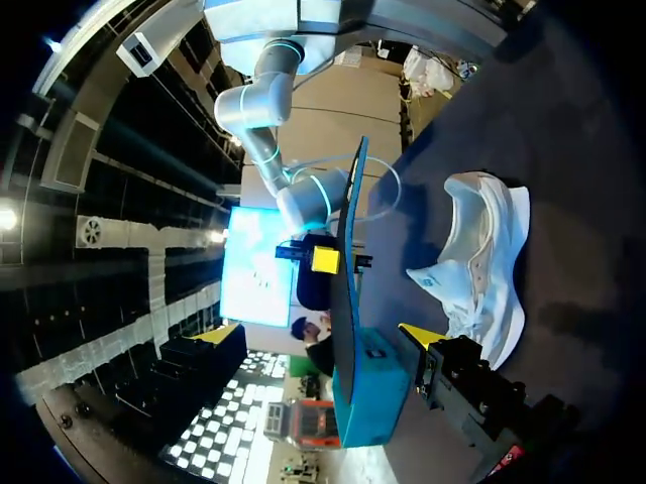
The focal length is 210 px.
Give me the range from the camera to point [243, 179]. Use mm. 2155 mm
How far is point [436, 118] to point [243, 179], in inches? 83.6 in
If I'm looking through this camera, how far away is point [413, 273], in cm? 21.5 cm
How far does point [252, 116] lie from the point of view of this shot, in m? 0.411 m
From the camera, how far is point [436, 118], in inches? 16.3 in
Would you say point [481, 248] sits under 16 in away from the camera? Yes
